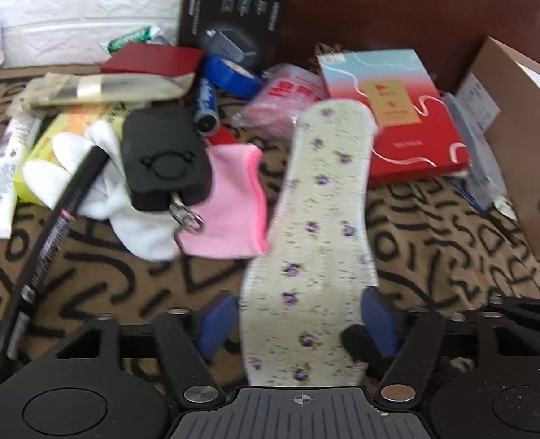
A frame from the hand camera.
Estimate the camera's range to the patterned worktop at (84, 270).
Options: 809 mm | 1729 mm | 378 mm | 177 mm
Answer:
177 mm
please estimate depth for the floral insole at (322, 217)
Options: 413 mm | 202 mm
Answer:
202 mm
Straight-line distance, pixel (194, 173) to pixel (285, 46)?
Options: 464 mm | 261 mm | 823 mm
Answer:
261 mm
